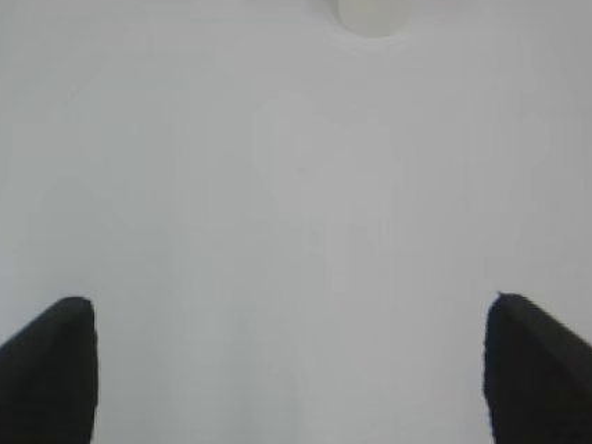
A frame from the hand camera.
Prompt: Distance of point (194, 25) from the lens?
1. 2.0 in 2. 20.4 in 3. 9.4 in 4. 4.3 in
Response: 2

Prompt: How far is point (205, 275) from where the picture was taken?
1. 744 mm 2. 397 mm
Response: 2

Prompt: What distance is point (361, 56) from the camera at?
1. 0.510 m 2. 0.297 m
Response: 1

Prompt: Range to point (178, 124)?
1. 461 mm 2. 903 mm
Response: 1

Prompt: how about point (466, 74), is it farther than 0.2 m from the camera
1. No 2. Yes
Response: 2

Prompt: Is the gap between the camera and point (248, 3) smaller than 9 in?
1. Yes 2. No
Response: 2

